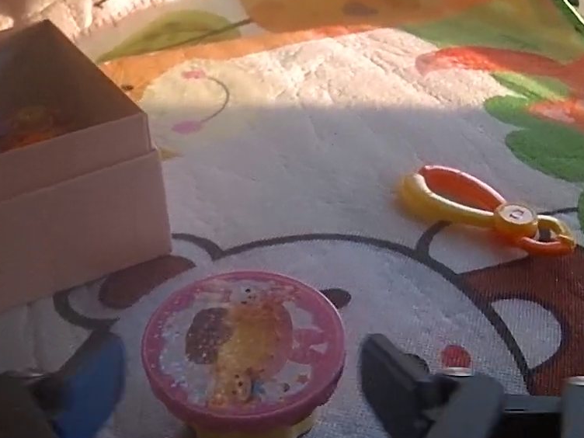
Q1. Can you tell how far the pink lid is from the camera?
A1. 14.9 centimeters

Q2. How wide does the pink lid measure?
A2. 5.4 centimeters

